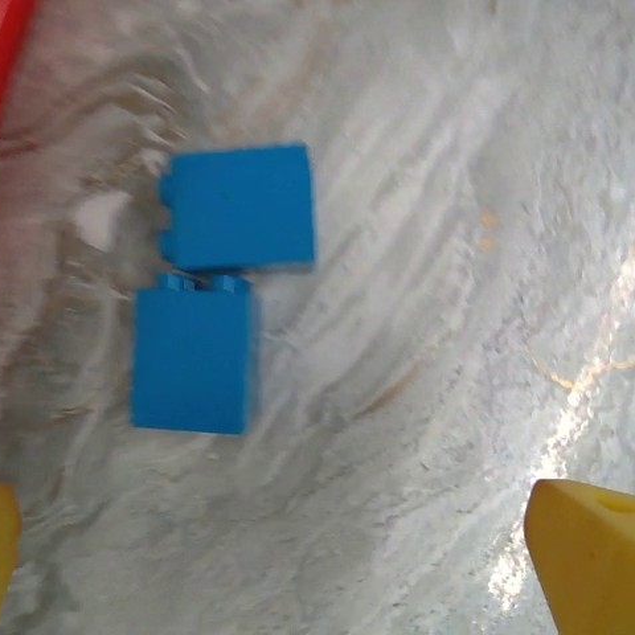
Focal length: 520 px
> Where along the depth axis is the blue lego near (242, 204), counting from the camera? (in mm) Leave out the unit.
139
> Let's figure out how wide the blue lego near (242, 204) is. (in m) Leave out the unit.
0.038
